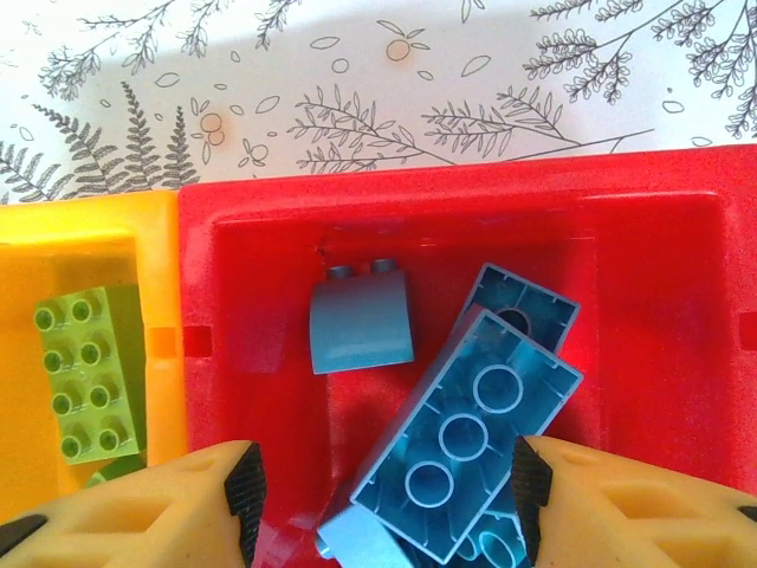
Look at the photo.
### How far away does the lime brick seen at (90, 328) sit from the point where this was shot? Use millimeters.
Approx. 169 mm

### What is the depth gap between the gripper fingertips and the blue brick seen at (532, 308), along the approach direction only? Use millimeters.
Approx. 57 mm

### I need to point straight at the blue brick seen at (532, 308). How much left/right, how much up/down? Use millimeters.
Right 46 mm, then up 4 mm

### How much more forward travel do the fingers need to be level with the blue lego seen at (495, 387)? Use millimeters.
Approx. 31 mm

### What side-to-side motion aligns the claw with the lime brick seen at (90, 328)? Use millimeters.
Left 108 mm

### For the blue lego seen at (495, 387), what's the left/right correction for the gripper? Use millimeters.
Right 30 mm

